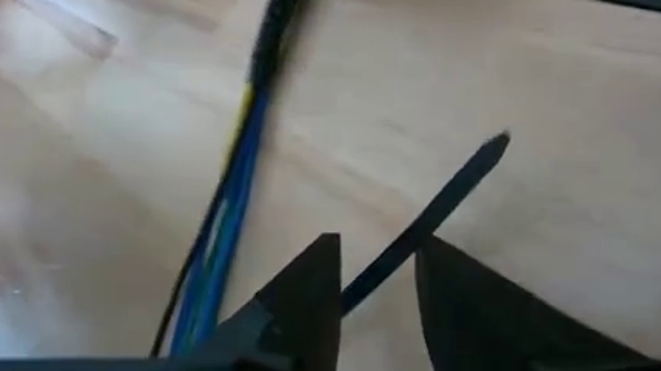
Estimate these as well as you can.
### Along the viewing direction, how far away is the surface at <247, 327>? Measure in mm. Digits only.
66

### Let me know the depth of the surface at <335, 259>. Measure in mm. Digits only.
92

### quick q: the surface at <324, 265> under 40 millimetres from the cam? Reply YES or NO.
NO

